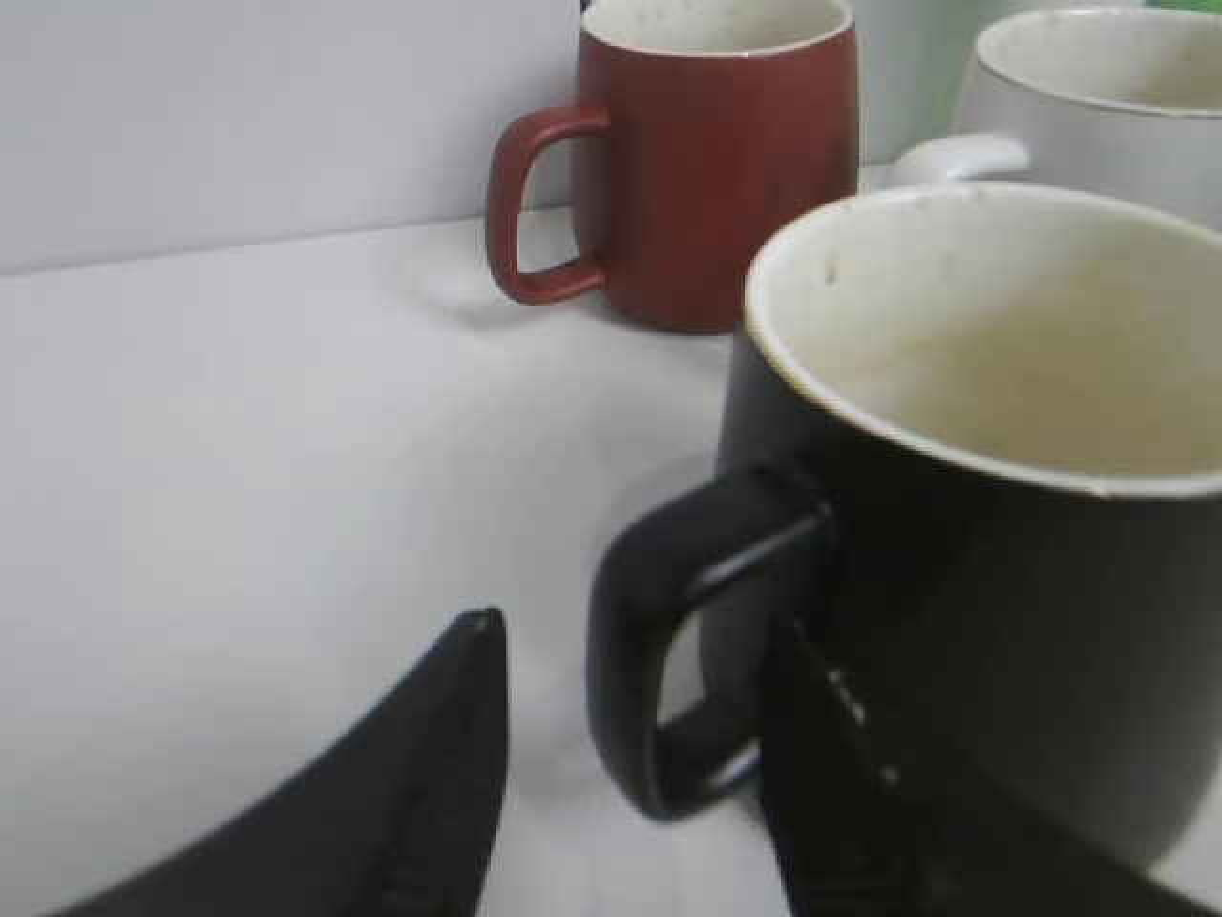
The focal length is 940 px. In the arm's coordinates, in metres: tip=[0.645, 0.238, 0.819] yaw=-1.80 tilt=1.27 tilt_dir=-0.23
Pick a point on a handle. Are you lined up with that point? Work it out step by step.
Handle: pixel (659, 640)
Spot straight below the gripper: (628, 674)
Error right in the picture ~ 0.004 m
Error up in the picture ~ 0.001 m
Picture right, in the arm's axes = (cos(yaw), sin(yaw)) = (cos(-1.80), sin(-1.80)) = (-0.227, -0.974)
Picture up, in the arm's axes = (-sin(yaw), cos(yaw)) = (0.974, -0.227)
Move = error right * picture right + error up * picture up = 0.004 * (-0.227, -0.974) + 0.001 * (0.974, -0.227) = (0.000, -0.004) m
Target = tip + move = (0.645, 0.238) + (0.000, -0.004) = (0.645, 0.234) m
Length of the move = sqrt(0.000**2 + (-0.004)**2) = 0.004 m
Lined up (within 0.02 m)? 0.004 < 0.02, so yes
